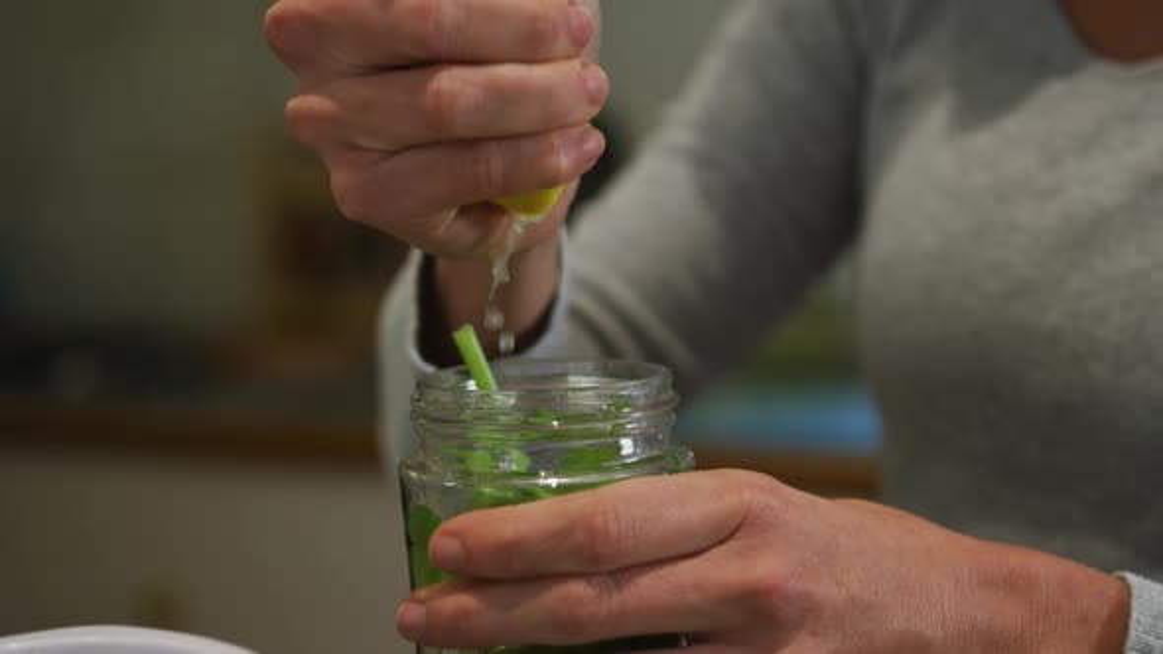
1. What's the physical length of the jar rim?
It's about 70 millimetres long.
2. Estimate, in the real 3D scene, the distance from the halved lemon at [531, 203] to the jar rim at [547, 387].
Roughly 52 millimetres.
